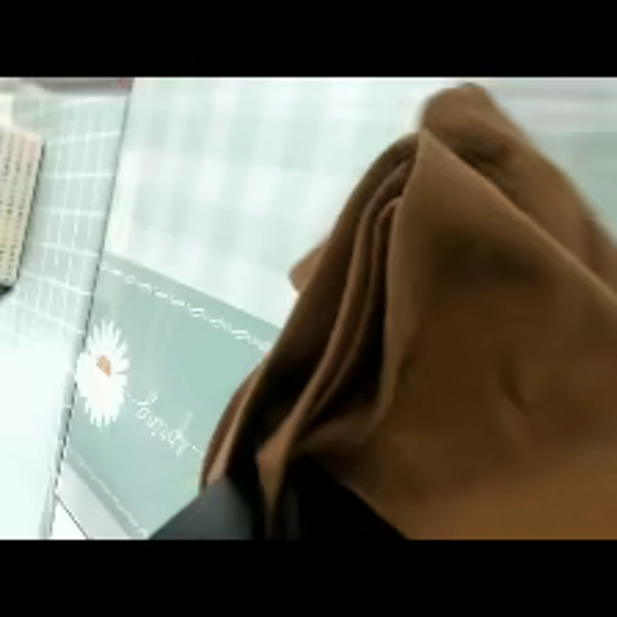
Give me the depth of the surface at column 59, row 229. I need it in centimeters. 87.4
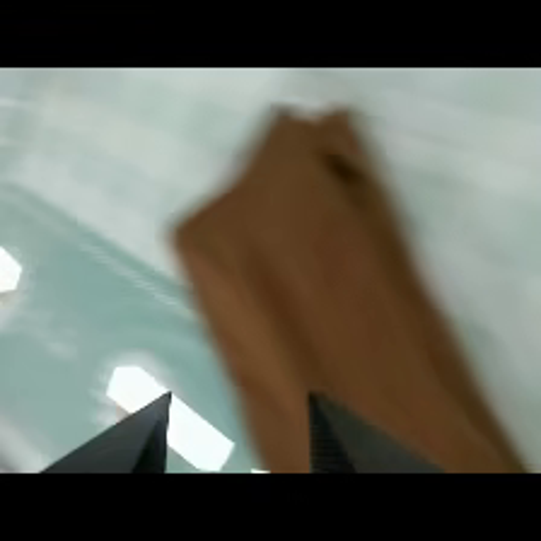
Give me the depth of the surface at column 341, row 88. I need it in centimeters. 39.1
